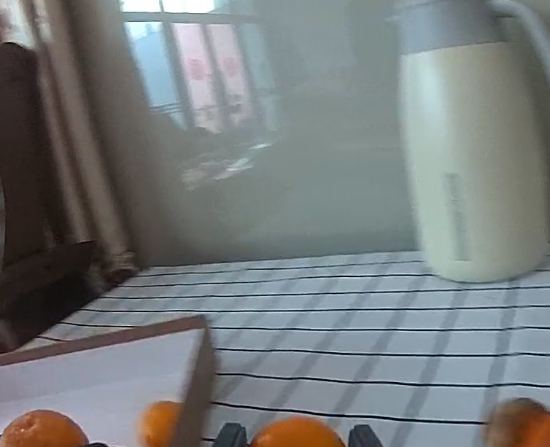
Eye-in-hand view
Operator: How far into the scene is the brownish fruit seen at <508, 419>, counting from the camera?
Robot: 240 millimetres
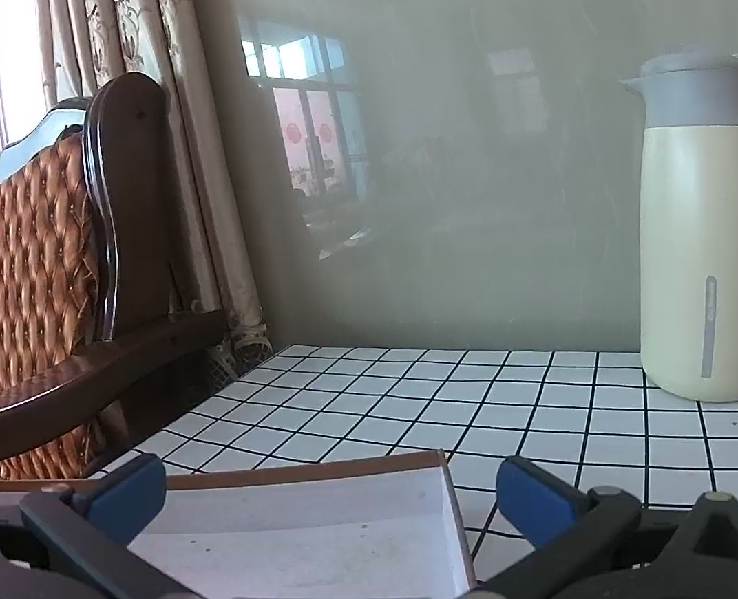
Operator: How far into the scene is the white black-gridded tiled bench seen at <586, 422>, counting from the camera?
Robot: 364 millimetres
